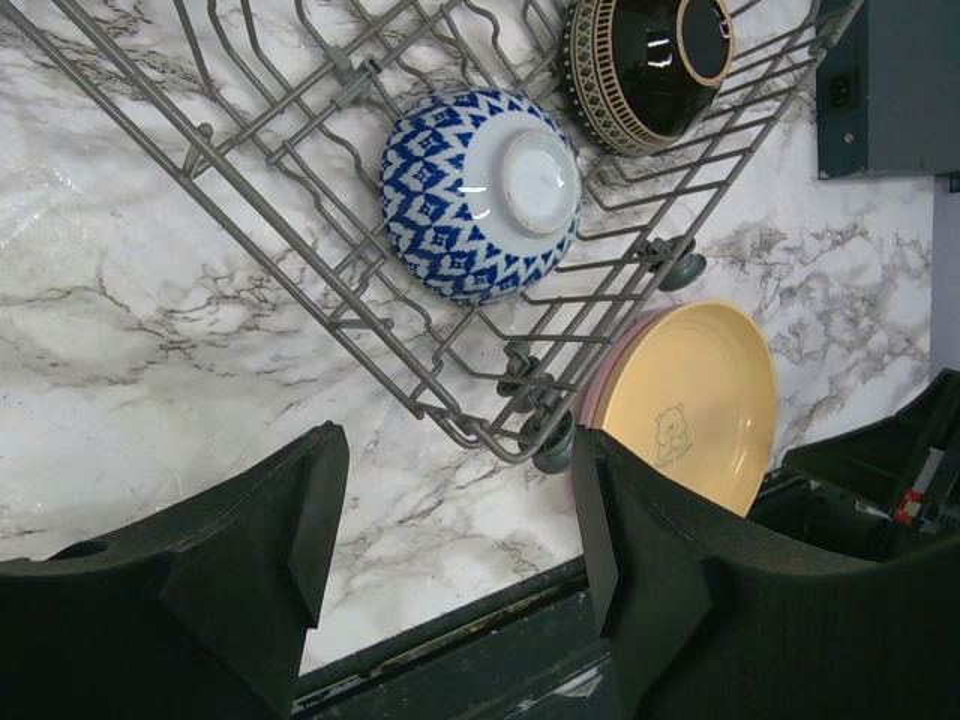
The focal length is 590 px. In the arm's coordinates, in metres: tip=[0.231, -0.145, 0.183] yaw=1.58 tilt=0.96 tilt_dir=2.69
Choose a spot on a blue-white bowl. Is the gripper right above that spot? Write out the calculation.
Blue-white bowl: at (477, 165)
Going straight down, the gripper lands at: (286, 389)
Error right in the picture ≈ 0.070 m
Error up in the picture ≈ 0.104 m
Picture right, in the arm's axes = (cos(yaw), sin(yaw)) = (cos(1.58), sin(1.58)) = (-0.009, 1.000)
Picture up, in the arm's axes = (-sin(yaw), cos(yaw)) = (-1.000, -0.009)
Move = error right × picture right + error up × picture up = 0.070 × (-0.009, 1.000) + 0.104 × (-1.000, -0.009) = (-0.105, 0.069) m
Goal = tip + move = (0.231, -0.145) + (-0.105, 0.069) = (0.126, -0.076) m
Length of the move = √((-0.105)² + 0.069²) = 0.126 m
Lined up (within 0.02 m)? 0.126 ≥ 0.02, so no
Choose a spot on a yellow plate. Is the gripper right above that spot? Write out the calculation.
Yellow plate: at (687, 398)
Going straight down, the gripper lands at: (286, 389)
Error right in the picture ≈ 0.287 m
Error up in the picture ≈ -0.019 m
Picture right, in the arm's axes = (cos(yaw), sin(yaw)) = (cos(1.58), sin(1.58)) = (-0.009, 1.000)
Picture up, in the arm's axes = (-sin(yaw), cos(yaw)) = (-1.000, -0.009)
Move = error right × picture right + error up × picture up = 0.287 × (-0.009, 1.000) + (-0.019) × (-1.000, -0.009) = (0.016, 0.287) m
Goal = tip + move = (0.231, -0.145) + (0.016, 0.287) = (0.247, 0.142) m
Length of the move = √(0.016² + 0.287²) = 0.287 m
Lined up (within 0.02 m)? 0.287 ≥ 0.02, so no
